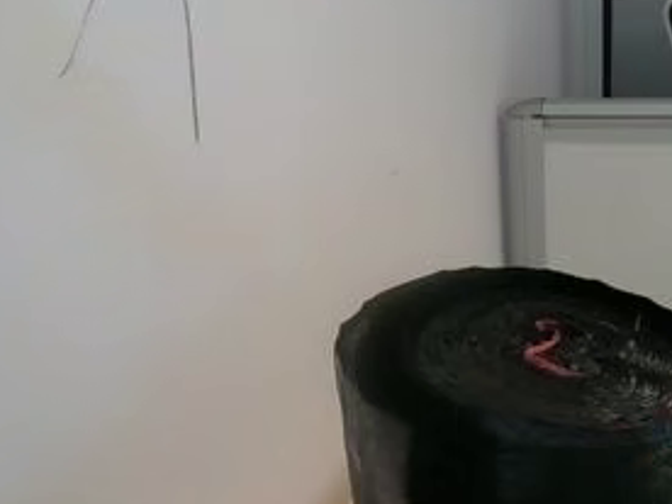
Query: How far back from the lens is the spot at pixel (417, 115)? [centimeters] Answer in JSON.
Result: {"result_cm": 69.1}
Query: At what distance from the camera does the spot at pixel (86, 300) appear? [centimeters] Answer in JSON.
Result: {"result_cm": 38.5}
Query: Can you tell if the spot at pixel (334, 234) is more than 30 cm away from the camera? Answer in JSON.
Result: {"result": true}
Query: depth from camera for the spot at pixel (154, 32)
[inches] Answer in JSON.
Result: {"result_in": 16.6}
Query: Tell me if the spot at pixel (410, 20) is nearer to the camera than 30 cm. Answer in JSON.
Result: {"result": false}
